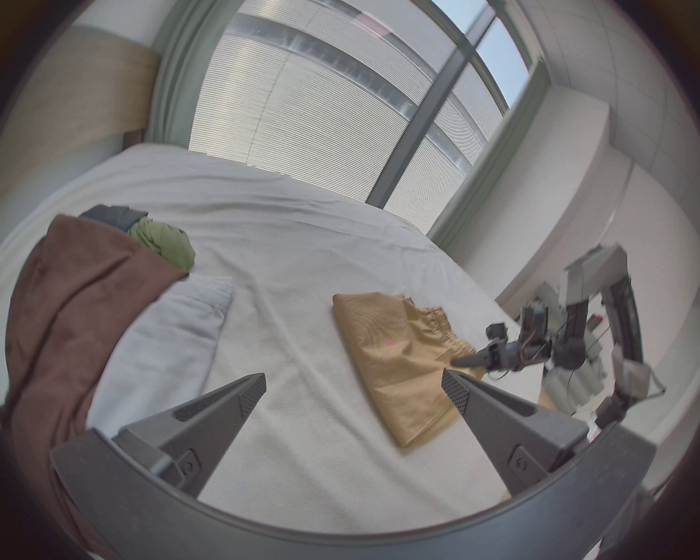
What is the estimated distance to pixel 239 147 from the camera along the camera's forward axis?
862mm

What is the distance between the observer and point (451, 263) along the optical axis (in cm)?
112.3

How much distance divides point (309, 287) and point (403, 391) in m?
0.23

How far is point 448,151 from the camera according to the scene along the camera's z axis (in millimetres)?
1292

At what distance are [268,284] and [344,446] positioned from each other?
0.854 feet

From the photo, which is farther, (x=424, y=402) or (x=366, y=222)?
(x=366, y=222)

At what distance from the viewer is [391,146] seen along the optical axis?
1249 millimetres

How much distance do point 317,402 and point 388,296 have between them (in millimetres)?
213

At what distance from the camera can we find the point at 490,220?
5.364ft

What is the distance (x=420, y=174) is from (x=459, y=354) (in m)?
1.52

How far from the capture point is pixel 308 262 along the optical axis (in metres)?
0.41

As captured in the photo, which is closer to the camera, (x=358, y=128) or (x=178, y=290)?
(x=178, y=290)

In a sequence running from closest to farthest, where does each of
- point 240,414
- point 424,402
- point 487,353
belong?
point 240,414, point 424,402, point 487,353

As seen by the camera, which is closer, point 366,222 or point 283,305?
point 283,305

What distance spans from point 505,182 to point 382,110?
4.816ft

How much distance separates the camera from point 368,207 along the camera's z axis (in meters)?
1.23

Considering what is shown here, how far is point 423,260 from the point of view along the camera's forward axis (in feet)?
2.76

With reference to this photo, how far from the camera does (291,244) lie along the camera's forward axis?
425 millimetres

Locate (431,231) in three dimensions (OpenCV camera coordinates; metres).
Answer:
(0.817, -0.497, 1.779)

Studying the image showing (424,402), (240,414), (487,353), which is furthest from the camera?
(487,353)

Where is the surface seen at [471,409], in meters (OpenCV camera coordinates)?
(0.050, 0.053, 0.060)

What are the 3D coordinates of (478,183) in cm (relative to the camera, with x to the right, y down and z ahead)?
(122.7, -93.3, 146.9)

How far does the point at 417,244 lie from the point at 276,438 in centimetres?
105.9
